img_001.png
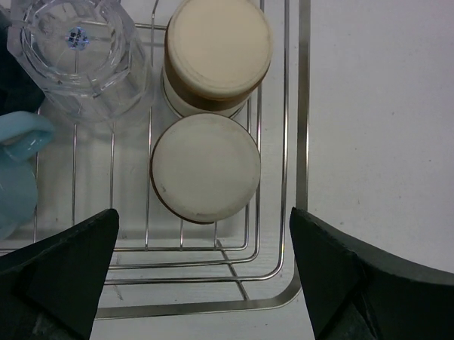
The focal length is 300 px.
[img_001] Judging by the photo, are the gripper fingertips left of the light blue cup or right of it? right
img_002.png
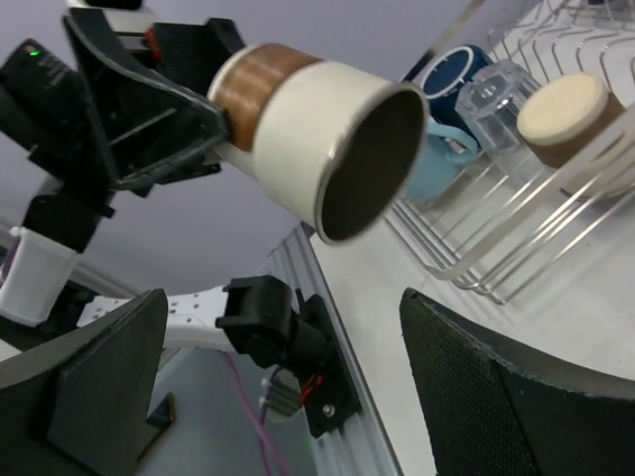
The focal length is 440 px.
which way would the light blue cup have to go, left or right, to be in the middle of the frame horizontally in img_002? left
